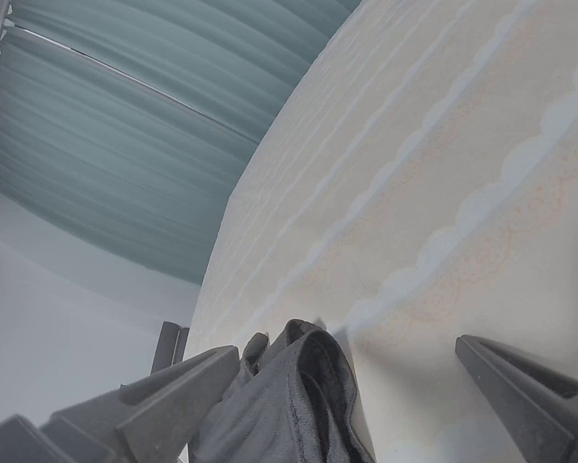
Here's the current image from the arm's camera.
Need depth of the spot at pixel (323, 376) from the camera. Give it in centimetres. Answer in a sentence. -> The spot at pixel (323, 376) sits 12.0 centimetres from the camera.
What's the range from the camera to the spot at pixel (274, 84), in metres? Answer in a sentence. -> The z-distance from the camera to the spot at pixel (274, 84) is 1.326 metres.
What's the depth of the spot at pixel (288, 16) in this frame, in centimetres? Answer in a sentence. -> The spot at pixel (288, 16) is at a depth of 107.6 centimetres.
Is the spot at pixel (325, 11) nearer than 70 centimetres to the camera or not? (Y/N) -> N.
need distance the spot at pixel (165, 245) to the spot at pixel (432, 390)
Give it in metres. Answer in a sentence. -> Between the spot at pixel (165, 245) and the spot at pixel (432, 390), the distance is 2.318 metres.
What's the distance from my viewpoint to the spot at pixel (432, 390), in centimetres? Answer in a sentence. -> The depth of the spot at pixel (432, 390) is 7.0 centimetres.
